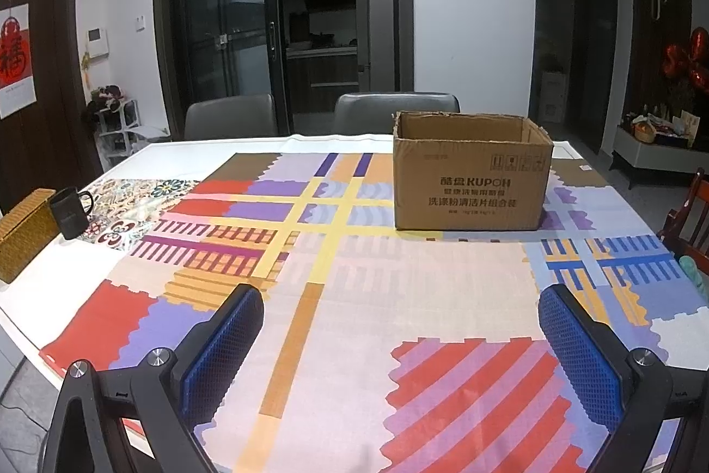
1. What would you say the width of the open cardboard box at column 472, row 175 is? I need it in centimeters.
roughly 23.1 cm
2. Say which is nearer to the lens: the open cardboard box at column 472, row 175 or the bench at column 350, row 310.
the bench
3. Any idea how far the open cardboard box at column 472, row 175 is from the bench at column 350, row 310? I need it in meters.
~0.249 m
